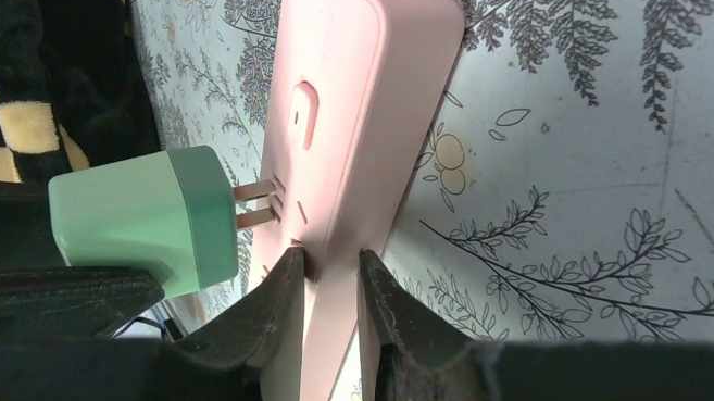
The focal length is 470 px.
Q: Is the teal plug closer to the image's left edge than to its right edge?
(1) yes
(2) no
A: 1
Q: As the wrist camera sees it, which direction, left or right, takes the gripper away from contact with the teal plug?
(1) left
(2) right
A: 2
